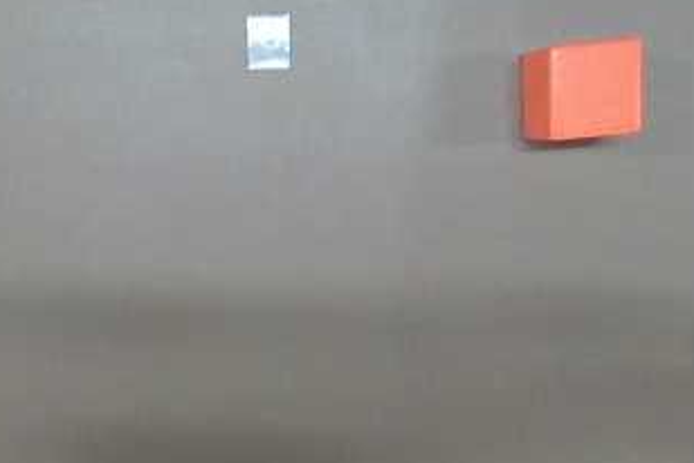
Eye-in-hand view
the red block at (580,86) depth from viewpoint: 45.9 centimetres
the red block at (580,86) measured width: 6.2 centimetres
